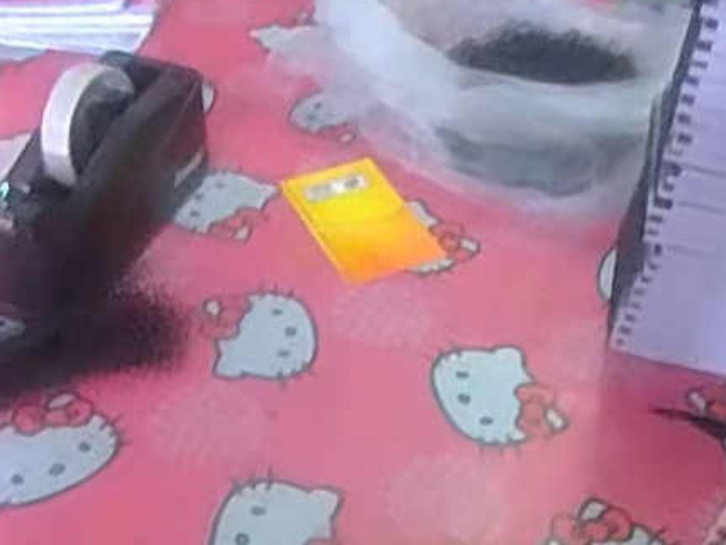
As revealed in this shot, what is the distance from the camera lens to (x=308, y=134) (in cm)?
83.8

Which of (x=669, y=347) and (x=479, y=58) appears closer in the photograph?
(x=669, y=347)

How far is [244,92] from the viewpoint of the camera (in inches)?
34.28

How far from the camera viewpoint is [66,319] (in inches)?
24.89

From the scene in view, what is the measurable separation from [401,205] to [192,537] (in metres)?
0.321

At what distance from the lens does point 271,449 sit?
580 mm

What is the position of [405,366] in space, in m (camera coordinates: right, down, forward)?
(0.027, 0.060, 0.633)

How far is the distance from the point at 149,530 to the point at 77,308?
0.169 meters

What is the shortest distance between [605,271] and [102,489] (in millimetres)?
375

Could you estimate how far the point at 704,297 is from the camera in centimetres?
59.6

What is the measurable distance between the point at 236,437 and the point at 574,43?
483 mm

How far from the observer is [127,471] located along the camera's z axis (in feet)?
1.859

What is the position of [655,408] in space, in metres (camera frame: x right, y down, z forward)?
(0.184, 0.086, 0.615)

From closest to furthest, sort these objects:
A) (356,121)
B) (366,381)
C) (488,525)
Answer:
(488,525), (366,381), (356,121)

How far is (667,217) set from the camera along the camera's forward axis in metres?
0.579

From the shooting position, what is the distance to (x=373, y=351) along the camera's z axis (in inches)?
25.31

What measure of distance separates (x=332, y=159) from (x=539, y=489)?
0.358 metres

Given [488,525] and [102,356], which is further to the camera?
[102,356]

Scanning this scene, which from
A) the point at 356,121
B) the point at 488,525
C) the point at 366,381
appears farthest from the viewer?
the point at 356,121

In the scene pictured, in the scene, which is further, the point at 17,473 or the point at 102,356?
the point at 102,356

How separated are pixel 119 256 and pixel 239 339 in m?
0.100

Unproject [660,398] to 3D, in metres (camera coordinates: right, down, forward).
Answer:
(0.189, 0.080, 0.622)

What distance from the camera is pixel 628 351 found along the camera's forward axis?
2.121 feet
